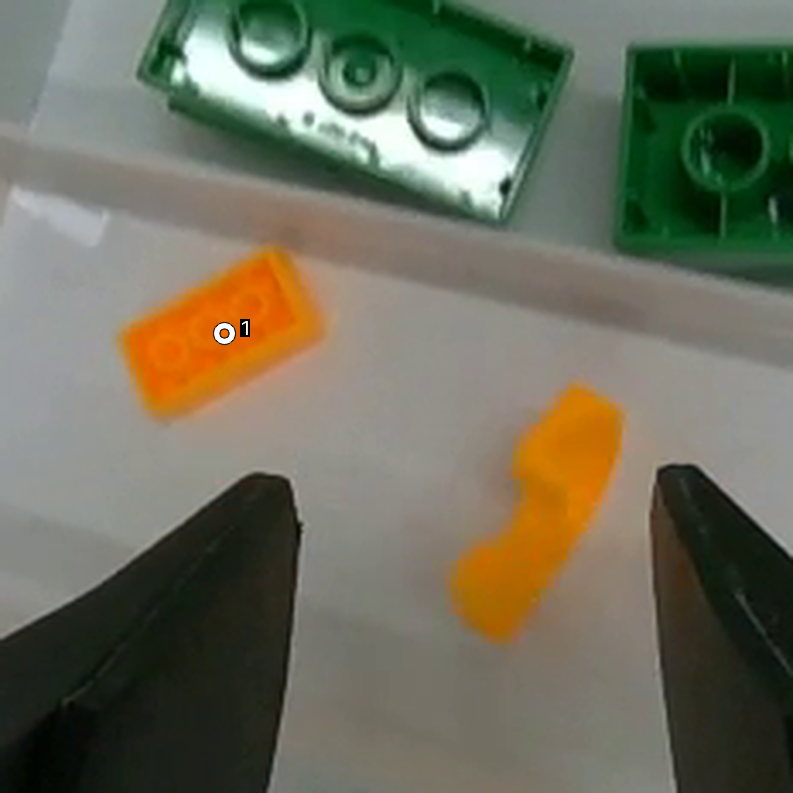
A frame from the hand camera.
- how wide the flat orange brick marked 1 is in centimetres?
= 1.8
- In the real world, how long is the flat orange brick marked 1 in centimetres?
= 3.5
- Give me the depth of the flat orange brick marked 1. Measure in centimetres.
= 22.5
